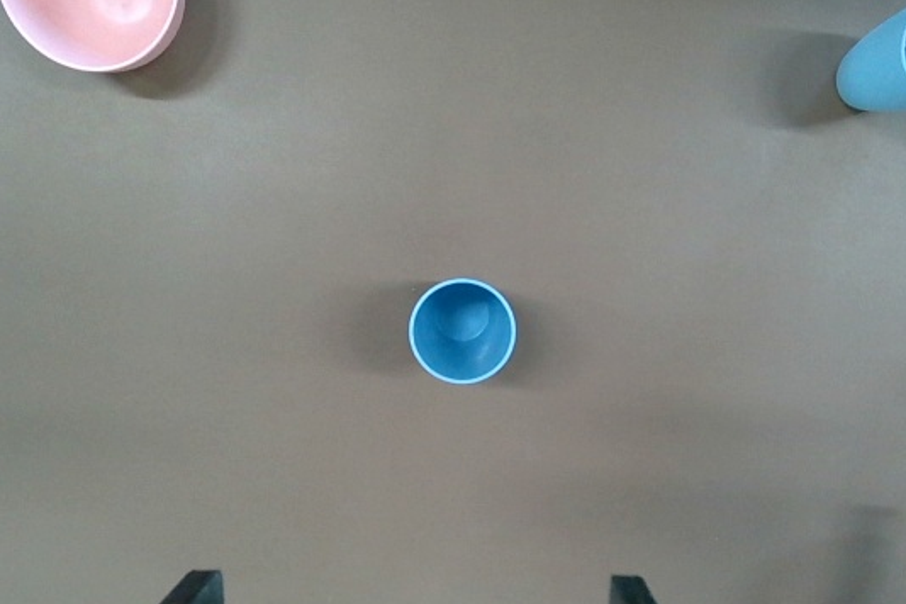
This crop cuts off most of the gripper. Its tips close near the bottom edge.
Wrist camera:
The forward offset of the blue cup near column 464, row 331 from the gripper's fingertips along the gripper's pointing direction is 0.433 meters.
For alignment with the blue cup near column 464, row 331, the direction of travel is right.
